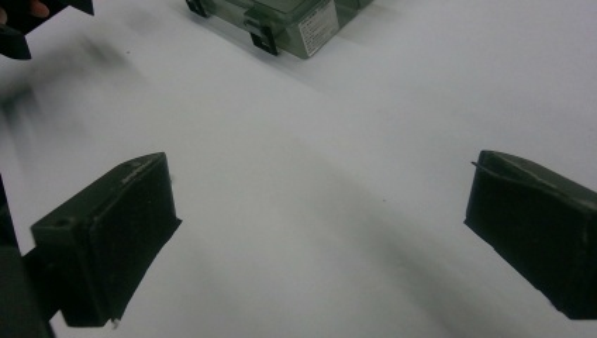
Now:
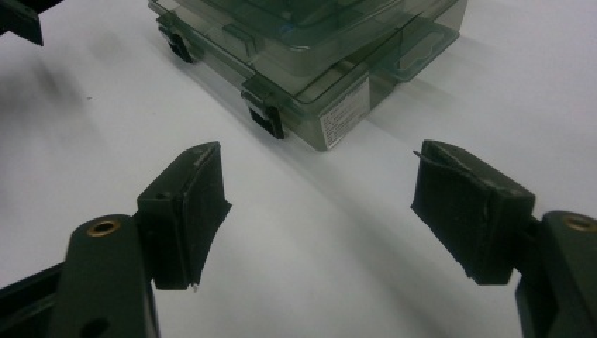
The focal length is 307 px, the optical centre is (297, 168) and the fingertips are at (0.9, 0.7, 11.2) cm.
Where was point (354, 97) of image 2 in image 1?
[323, 13]
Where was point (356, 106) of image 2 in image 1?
[327, 22]
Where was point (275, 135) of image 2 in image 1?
[271, 52]
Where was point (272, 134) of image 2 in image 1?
[269, 52]
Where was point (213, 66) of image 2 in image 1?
[223, 17]
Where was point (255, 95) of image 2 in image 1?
[253, 18]
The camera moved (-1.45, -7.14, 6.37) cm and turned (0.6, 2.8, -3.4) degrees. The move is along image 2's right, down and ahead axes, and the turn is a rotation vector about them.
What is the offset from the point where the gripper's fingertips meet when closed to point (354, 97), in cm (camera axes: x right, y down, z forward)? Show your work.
Match in image 1: (323, 13)
Lens distortion: small
Without the rotation = (323, 13) rotated by (-0.6, -2.8, 3.4) degrees = (317, 19)
Disparity in y = 19 - 97 = -78 px
Pixels from centre = 19 - 168 = -149 px
Depth = (focal length * move down - pixels from centre * move ahead) / disparity = (307 * (-7.14) - (-149) * 6.37) / (-78) = (-2191.98 - (-949.13)) / (-78) = -1242.85 / (-78) = 15.9 cm
Right of the camera = (x - centre x) * depth / focal length = (354 - 297) * 15.9 / 307 = 3.0 cm
Down from the camera = (y - centre y) * depth / focal length = (97 - 168) * 15.9 / 307 = -3.7 cm
Offset = (right, down, depth) - fingertips = (3.0, -3.7, 15.9) - (0.9, 0.7, 11.2) = (2.1, -4.4, 4.7) cm
Between the fingers? no
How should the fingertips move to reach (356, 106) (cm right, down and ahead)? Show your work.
Match in image 1: (327, 22)
Lens distortion: small
Without the rotation = (327, 22) rotated by (-0.6, -2.8, 3.4) degrees = (320, 28)
Disparity in y = 28 - 106 = -78 px
Pixels from centre = 28 - 168 = -140 px
Depth = (focal length * move down - pixels from centre * move ahead) / disparity = (307 * (-7.14) - (-140) * 6.37) / (-78) = (-2191.98 - (-891.8)) / (-78) = -1300.18 / (-78) = 16.7 cm
Right of the camera = (x - centre x) * depth / focal length = (356 - 297) * 16.7 / 307 = 3.2 cm
Down from the camera = (y - centre y) * depth / focal length = (106 - 168) * 16.7 / 307 = -3.4 cm
Offset = (right, down, depth) - fingertips = (3.2, -3.4, 16.7) - (0.9, 0.7, 11.2) = (2.3, -4.1, 5.5) cm
Between the fingers? no
